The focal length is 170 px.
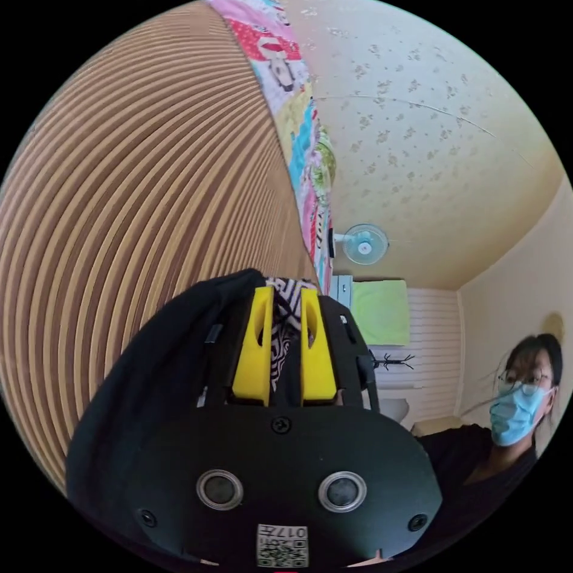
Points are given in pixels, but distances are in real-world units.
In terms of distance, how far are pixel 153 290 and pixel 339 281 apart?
2347 mm

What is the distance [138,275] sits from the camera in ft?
0.23

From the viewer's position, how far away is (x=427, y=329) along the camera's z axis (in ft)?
6.92

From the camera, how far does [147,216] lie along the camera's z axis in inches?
2.77

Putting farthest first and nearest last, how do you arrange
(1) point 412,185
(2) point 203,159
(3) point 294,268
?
1. (1) point 412,185
2. (3) point 294,268
3. (2) point 203,159

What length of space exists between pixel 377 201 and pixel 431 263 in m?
1.33

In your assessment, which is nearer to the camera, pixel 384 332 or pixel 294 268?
pixel 294 268

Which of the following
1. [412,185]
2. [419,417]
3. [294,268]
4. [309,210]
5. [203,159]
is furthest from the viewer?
[419,417]

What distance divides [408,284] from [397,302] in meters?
0.51

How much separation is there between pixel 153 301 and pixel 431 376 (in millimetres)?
3196

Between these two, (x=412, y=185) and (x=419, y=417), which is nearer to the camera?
(x=412, y=185)

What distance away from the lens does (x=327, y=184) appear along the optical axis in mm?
720

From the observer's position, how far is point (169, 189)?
0.262 feet

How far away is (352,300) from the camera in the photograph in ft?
7.09

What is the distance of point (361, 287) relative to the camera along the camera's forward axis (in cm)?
235.1

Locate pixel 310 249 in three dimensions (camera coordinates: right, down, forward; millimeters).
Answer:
(82, -126, 578)

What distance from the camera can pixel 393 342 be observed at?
1.97 meters

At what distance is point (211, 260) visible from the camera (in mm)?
127

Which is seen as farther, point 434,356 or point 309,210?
point 434,356

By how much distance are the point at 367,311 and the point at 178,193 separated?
2469 millimetres

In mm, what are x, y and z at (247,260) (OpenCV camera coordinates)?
(-42, -28, 182)

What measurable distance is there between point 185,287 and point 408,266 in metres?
2.46

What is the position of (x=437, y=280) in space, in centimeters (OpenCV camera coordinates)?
(237.4, -11.4, 205.8)
